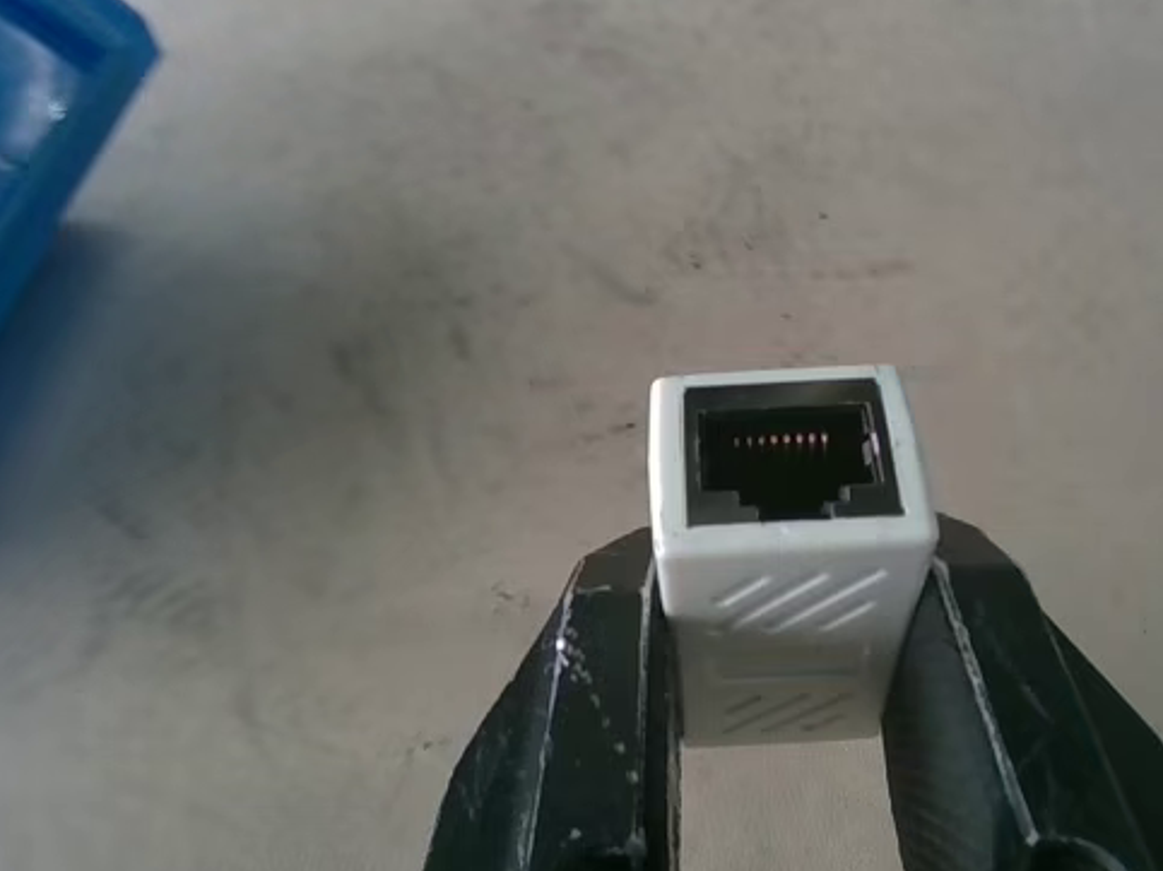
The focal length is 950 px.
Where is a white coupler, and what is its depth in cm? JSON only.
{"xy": [786, 554], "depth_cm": 7.5}
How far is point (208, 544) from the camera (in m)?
0.141
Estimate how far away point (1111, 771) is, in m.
0.062
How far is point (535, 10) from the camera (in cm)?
23.0
